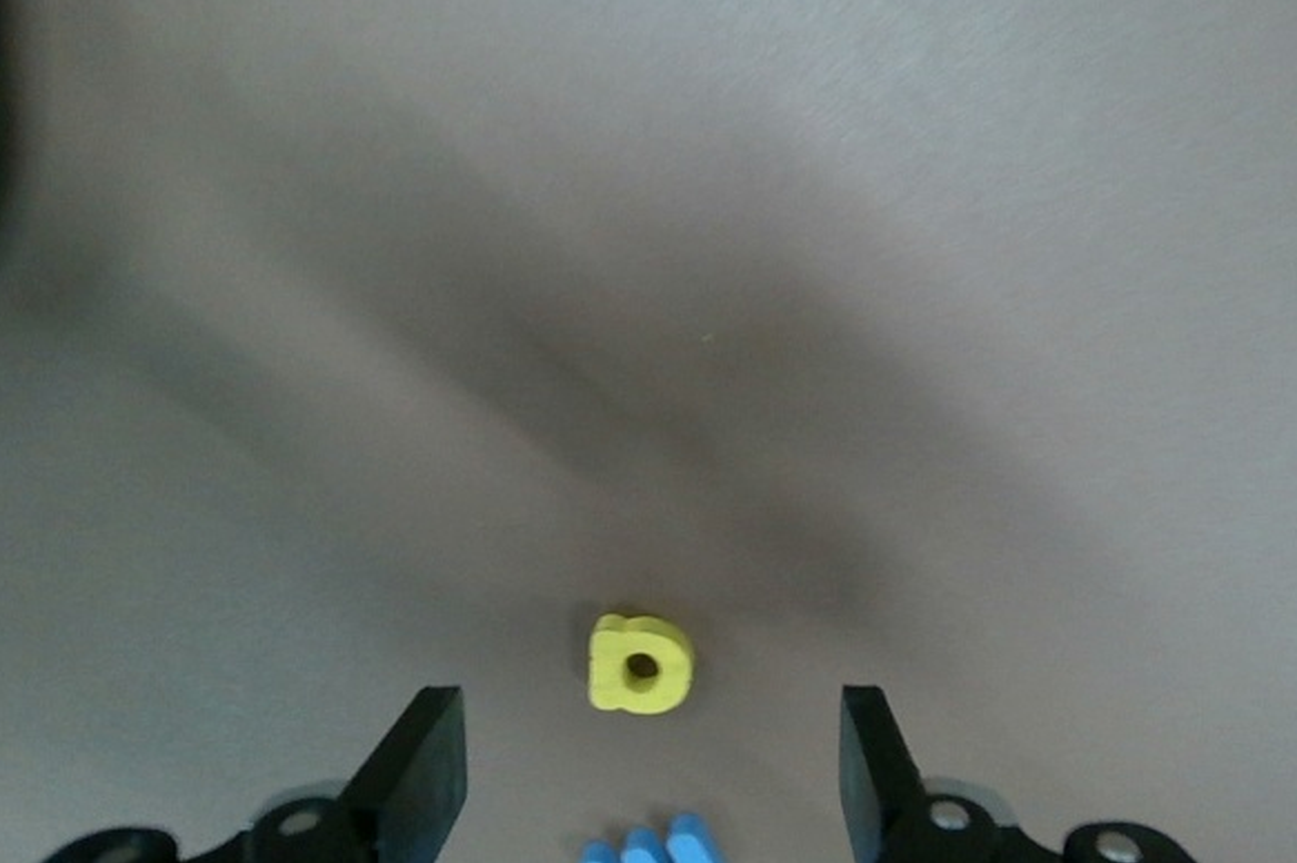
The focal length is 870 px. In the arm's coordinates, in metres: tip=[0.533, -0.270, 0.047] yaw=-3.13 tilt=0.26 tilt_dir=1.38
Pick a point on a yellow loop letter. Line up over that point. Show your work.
Yellow loop letter: pixel (641, 663)
Going straight down, the gripper lands at: (674, 577)
Offset right in the image: about -0.009 m
Offset up in the image: about -0.025 m
Image right, in the arm's axes = (cos(yaw), sin(yaw)) = (cos(-3.13), sin(-3.13)) = (-1.000, -0.012)
Image up, in the arm's axes = (-sin(yaw), cos(yaw)) = (0.012, -1.000)
Move = offset right * image right + offset up * image up = -0.009 * (-1.000, -0.012) + (-0.025) * (0.012, -1.000) = (0.009, 0.025) m
Target = tip + move = (0.533, -0.270) + (0.009, 0.025) = (0.542, -0.245) m
Length of the move = sqrt(0.009^2 + 0.025^2) = 0.027 m
Already lined up (within 0.02 m)? 0.027 >= 0.02, so no
